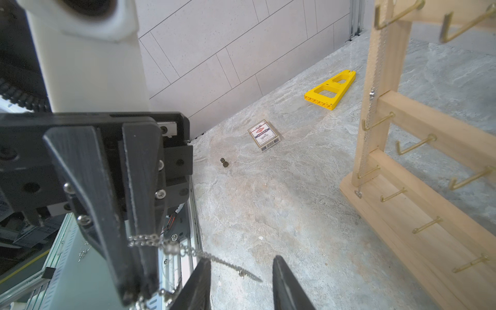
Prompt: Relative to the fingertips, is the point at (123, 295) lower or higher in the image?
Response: lower

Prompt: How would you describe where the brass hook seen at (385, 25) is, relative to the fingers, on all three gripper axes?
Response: right: 99 mm, then up: 114 mm, then forward: 87 mm

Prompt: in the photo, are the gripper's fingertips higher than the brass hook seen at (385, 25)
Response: no

